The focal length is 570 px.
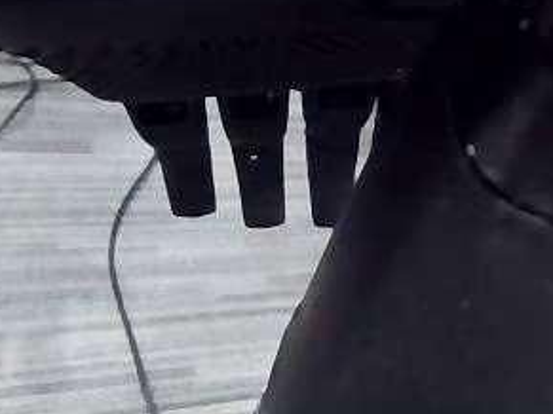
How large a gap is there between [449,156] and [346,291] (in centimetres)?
2.4

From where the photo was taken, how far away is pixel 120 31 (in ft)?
0.22

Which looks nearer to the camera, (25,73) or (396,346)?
(396,346)

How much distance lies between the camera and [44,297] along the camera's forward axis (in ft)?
2.33

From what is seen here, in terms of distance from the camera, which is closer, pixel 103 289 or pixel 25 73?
pixel 103 289

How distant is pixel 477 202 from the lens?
6.1cm

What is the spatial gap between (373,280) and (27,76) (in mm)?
971

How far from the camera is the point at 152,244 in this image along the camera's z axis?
0.80 metres

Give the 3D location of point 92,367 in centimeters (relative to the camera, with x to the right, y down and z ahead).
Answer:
(-21.2, 18.6, 66.9)

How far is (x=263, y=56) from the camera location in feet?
0.24

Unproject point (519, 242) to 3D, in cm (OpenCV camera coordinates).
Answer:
(2.6, 0.4, 6.0)

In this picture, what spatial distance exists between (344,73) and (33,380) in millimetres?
664

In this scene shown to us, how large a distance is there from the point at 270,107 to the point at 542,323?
0.07 metres

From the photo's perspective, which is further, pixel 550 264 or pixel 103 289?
pixel 103 289

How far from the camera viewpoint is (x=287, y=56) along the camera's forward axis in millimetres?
73

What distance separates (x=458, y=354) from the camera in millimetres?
69

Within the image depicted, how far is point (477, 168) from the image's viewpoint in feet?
0.20

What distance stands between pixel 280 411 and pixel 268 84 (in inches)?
2.02

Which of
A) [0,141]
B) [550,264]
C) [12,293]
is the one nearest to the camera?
[550,264]

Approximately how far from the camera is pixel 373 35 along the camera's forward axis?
67 mm

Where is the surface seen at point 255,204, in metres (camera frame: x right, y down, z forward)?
(-0.005, -0.001, 0.155)

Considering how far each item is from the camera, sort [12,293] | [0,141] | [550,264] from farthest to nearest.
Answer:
1. [0,141]
2. [12,293]
3. [550,264]

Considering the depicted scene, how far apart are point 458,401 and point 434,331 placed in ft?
0.04
